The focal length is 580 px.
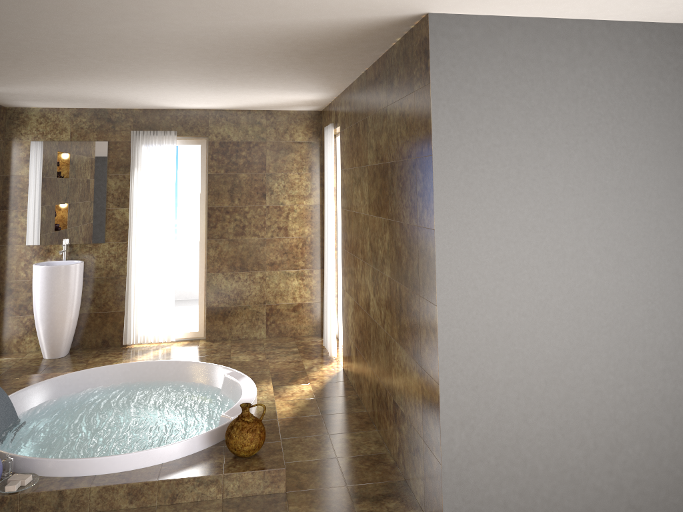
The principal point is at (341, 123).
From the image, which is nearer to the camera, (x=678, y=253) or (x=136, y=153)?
(x=678, y=253)

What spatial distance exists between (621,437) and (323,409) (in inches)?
85.0

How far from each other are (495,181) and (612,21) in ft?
3.58

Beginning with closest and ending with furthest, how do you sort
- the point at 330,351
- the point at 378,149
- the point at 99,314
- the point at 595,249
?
the point at 595,249 → the point at 378,149 → the point at 330,351 → the point at 99,314

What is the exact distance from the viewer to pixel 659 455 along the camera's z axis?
9.34ft

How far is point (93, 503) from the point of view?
9.66 feet

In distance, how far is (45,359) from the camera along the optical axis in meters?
5.59

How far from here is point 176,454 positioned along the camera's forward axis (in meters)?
3.24

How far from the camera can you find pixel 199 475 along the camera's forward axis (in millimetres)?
3053

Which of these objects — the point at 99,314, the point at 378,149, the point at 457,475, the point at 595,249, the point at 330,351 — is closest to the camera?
the point at 457,475

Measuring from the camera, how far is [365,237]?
428 centimetres

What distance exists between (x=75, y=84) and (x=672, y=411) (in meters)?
4.63

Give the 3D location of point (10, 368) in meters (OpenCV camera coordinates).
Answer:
(-3.05, 2.26, 5.31)

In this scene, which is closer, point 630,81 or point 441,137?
point 441,137

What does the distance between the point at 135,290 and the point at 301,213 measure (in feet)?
6.27

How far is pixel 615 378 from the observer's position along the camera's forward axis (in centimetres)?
285

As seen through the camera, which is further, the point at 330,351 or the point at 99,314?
the point at 99,314

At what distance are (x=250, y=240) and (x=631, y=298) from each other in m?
4.24

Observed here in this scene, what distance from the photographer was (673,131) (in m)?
3.05

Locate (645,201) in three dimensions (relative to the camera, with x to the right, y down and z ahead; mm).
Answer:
(1574, 404, 2981)

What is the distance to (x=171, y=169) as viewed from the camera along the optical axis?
20.5ft

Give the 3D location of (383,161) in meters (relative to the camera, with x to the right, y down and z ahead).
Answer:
(0.27, 0.25, 3.78)

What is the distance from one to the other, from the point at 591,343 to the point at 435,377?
2.63ft
